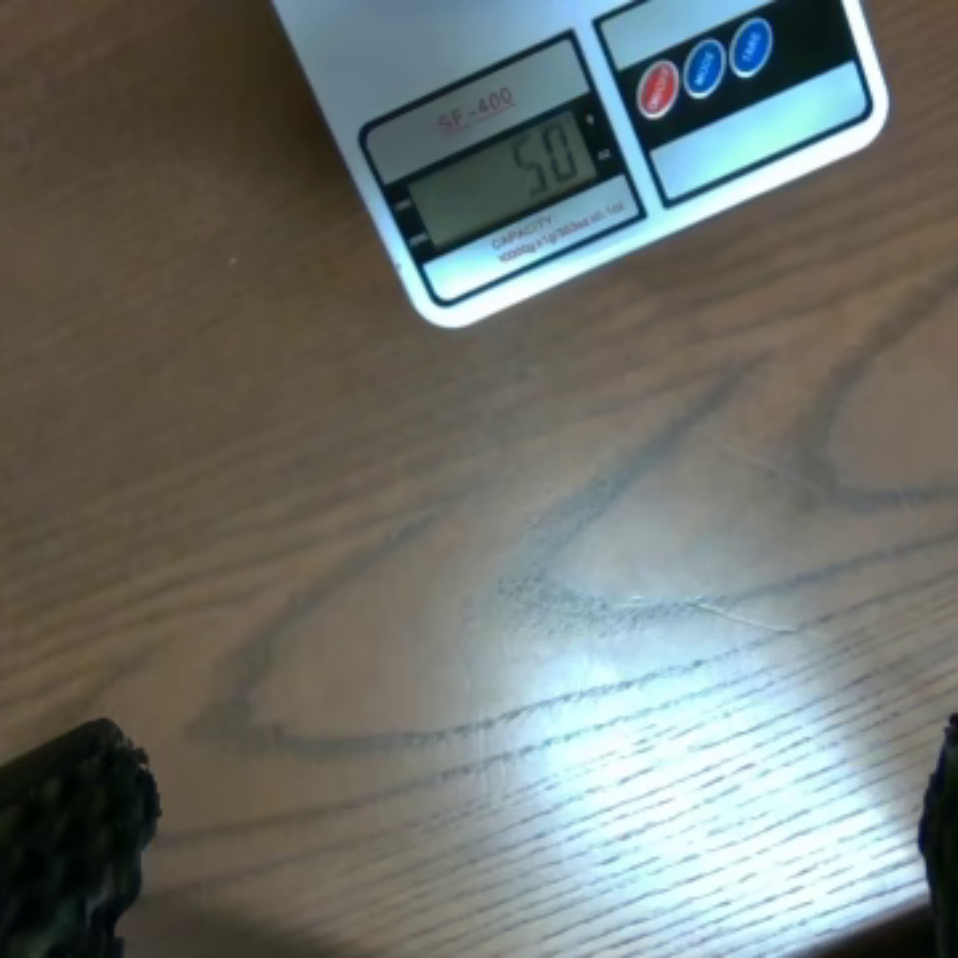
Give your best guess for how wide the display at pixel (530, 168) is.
0.8 inches
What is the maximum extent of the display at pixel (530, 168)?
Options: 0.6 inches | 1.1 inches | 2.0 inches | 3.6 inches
2.0 inches
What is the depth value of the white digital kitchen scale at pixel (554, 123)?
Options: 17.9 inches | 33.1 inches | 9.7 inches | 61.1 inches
9.7 inches
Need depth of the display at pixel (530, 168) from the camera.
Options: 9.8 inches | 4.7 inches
9.8 inches
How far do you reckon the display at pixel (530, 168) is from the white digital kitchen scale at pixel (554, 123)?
0.6 inches
